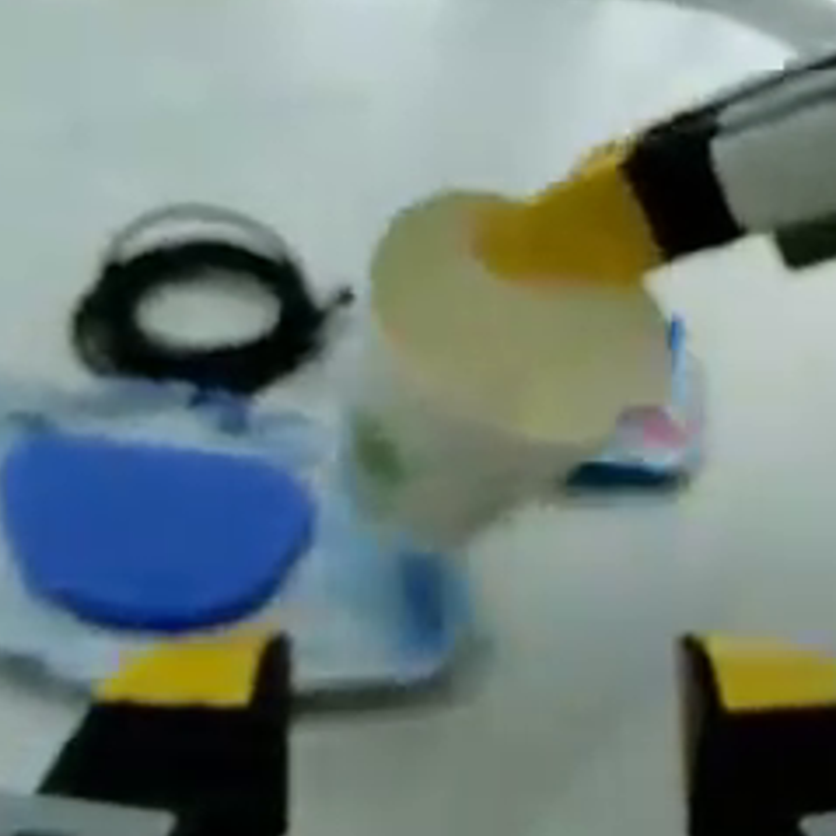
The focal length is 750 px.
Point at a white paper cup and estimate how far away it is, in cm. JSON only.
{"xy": [498, 383], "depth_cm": 14.9}
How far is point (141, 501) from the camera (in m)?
0.224
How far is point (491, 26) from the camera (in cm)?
95.6
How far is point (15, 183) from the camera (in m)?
0.371
